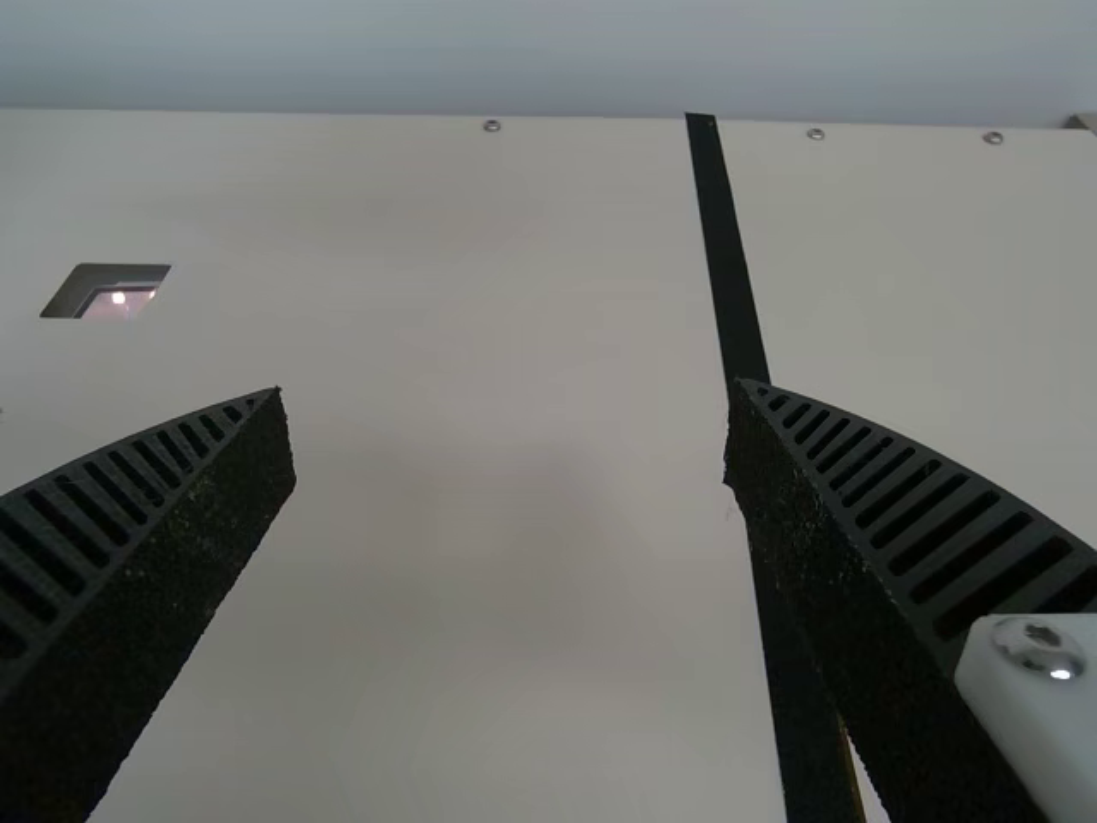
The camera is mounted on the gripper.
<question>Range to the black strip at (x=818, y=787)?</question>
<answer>about 0.244 m</answer>
